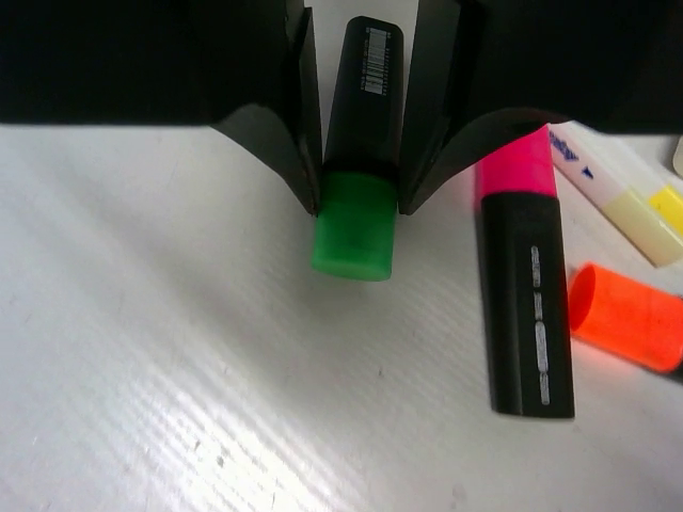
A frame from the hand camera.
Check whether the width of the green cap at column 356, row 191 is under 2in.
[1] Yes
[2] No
1
